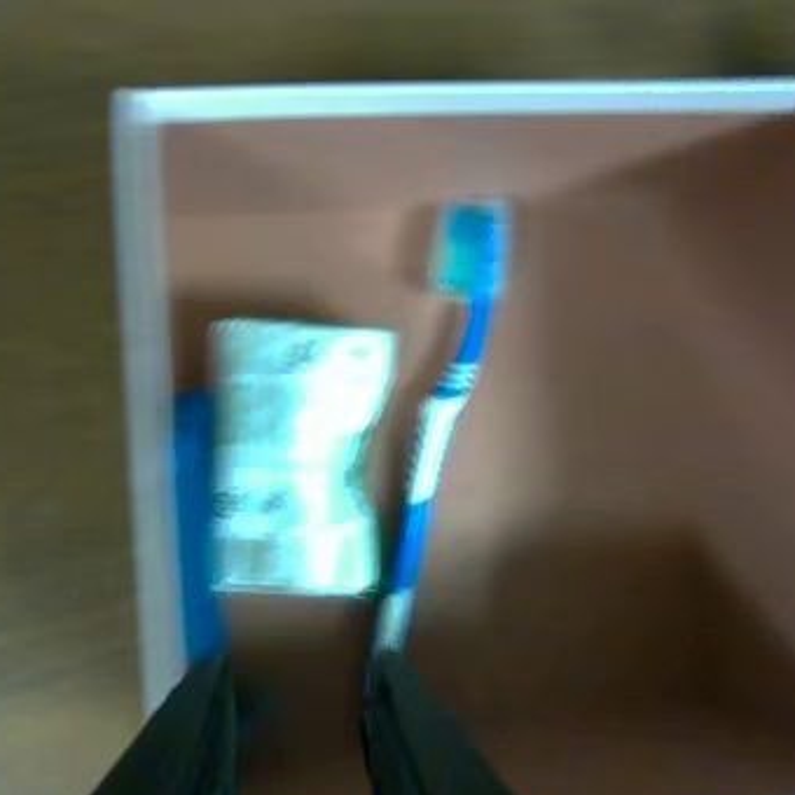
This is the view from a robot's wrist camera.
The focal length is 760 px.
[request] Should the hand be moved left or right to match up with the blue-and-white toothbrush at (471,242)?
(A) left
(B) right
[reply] (B) right
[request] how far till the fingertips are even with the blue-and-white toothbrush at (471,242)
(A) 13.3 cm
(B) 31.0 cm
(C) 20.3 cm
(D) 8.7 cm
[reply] (C) 20.3 cm
